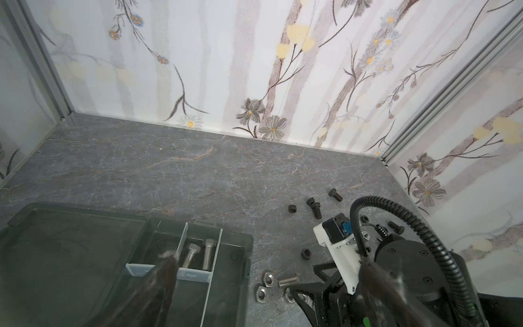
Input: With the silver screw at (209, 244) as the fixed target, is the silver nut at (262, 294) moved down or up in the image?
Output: up
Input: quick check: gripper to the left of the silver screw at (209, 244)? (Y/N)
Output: N
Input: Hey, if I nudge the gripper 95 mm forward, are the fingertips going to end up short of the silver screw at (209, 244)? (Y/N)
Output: Y
